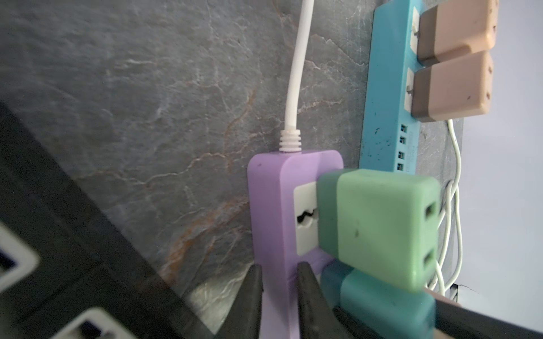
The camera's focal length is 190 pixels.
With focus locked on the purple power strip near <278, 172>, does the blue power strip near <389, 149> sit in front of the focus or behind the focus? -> behind the focus
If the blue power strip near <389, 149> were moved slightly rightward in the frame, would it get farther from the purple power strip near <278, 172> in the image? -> yes
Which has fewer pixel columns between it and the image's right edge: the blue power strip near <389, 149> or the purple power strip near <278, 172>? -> the blue power strip
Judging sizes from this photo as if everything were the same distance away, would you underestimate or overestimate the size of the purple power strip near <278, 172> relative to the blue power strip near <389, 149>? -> overestimate
